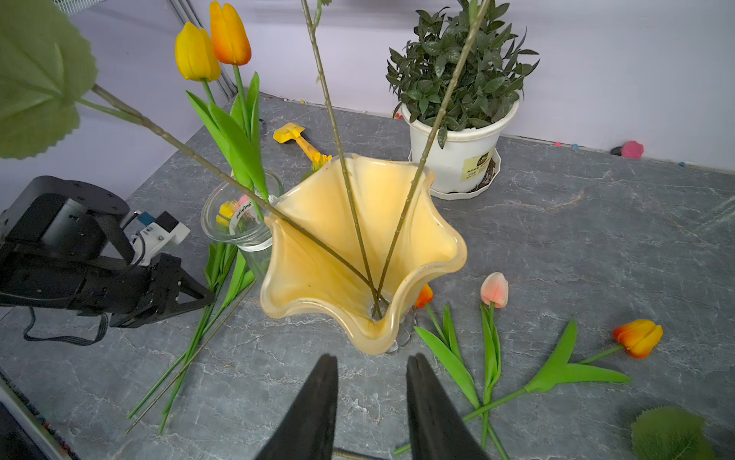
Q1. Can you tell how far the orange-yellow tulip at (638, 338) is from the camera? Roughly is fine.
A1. It's about 29 cm away.

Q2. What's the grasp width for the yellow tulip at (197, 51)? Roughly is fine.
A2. About 4 cm.

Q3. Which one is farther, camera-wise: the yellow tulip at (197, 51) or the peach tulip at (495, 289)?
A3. the peach tulip

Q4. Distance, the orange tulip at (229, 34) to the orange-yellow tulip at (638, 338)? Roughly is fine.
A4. Roughly 51 cm.

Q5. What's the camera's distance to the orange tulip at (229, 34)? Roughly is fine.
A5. It's 23 cm away.

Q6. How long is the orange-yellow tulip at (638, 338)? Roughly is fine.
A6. Looks like 4 cm.

